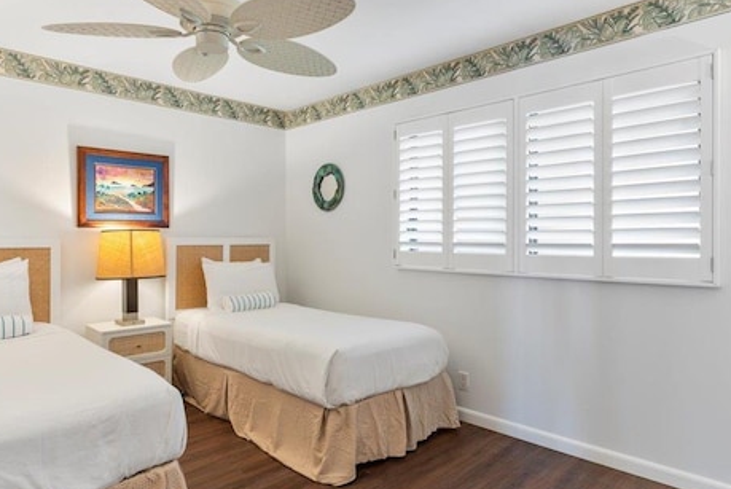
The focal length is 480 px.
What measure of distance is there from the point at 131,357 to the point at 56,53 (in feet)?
7.26

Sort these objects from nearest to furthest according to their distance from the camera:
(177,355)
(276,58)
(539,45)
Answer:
(276,58)
(539,45)
(177,355)

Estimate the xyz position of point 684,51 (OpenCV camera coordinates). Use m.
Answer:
(1.64, -1.00, 2.58)

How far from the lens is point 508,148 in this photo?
3.20 meters

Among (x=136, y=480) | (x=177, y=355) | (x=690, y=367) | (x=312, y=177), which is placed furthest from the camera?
(x=312, y=177)

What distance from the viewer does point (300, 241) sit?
15.6ft

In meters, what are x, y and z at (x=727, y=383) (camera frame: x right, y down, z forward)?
(1.79, 0.69, 2.50)

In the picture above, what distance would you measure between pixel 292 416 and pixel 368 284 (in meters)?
1.55

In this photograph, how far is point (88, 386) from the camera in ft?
6.05

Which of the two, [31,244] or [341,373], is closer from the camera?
[341,373]

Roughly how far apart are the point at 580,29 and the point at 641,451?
245cm

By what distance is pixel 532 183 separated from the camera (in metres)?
3.10

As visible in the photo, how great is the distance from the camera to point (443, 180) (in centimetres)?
355

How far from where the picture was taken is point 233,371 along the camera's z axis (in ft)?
10.7

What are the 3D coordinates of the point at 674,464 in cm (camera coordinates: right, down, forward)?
(163, 117, 265)

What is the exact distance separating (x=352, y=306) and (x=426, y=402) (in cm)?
131

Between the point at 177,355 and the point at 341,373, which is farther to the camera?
the point at 177,355

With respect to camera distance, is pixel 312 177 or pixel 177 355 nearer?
pixel 177 355

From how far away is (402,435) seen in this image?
2895mm

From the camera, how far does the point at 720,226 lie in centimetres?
248

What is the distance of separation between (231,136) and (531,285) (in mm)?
2956

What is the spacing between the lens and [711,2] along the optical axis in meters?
2.51

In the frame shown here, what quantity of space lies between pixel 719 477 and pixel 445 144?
247cm
